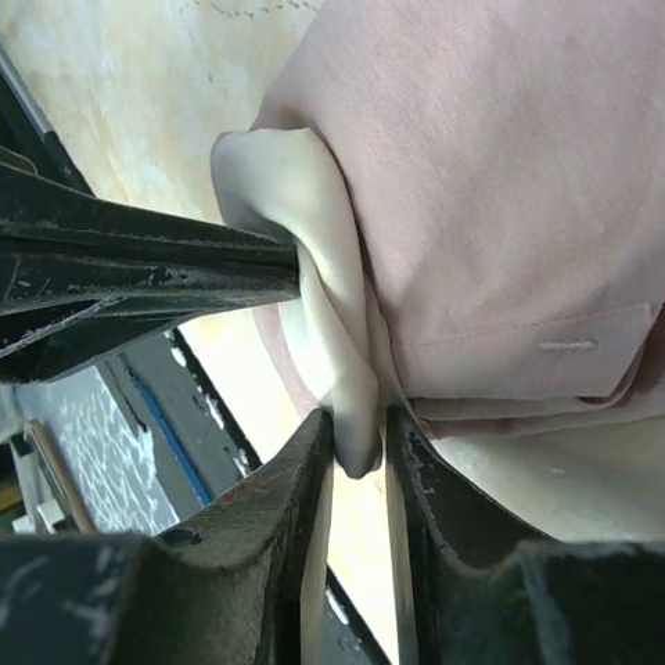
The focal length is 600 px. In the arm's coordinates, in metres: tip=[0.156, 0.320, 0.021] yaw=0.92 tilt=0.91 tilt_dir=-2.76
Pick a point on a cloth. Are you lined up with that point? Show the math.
Cloth: at (651, 176)
Going straight down, the gripper lands at: (392, 403)
Error right in the image ≈ 0.060 m
Error up in the image ≈ 0.068 m
Image right, in the arm's axes = (cos(yaw), sin(yaw)) = (cos(0.92), sin(0.92)) = (0.606, 0.796)
Image up, in the arm's axes = (-sin(yaw), cos(yaw)) = (-0.796, 0.606)
Move = error right · image right + error up · image up = 0.060 · (0.606, 0.796) + 0.068 · (-0.796, 0.606) = (-0.018, 0.089) m
New position = tip + move = (0.156, 0.320) + (-0.018, 0.089) = (0.138, 0.409) m
Length of the move = √((-0.018)² + 0.089²) = 0.091 m
Lined up (within 0.02 m)? 0.091 ≥ 0.02, so no
